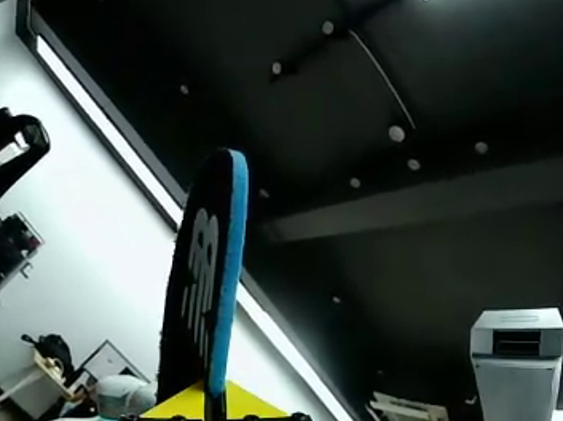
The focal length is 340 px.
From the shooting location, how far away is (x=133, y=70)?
2.904 metres

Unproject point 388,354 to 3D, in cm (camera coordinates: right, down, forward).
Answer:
(139.3, 171.7, 377.6)

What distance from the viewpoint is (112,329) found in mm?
2633

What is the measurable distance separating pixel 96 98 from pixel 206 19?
3.988 feet

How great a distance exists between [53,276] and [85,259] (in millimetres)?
342

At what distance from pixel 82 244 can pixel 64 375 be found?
3.902ft

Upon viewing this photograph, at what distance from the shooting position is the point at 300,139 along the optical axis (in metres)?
2.807

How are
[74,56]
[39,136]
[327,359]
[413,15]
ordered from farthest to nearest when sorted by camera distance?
[327,359], [74,56], [39,136], [413,15]

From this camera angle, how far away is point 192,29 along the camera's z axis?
265.0 cm

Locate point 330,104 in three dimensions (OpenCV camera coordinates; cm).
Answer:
(38.8, -79.2, 242.8)

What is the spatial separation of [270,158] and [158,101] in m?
1.228

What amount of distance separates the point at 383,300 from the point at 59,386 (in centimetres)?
307.2

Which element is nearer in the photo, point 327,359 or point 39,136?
point 39,136

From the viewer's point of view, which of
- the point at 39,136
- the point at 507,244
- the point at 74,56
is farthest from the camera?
the point at 74,56

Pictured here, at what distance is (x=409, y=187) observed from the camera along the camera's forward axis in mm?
2023

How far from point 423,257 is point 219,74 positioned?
2378mm

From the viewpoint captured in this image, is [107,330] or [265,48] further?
[107,330]

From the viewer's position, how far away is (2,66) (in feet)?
7.818

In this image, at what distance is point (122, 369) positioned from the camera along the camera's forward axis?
2525 mm

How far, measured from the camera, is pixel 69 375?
2055mm

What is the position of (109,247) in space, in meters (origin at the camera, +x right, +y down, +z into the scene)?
(-1.575, 0.323, 2.800)

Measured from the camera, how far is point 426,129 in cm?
206.8

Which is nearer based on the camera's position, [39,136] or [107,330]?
[39,136]
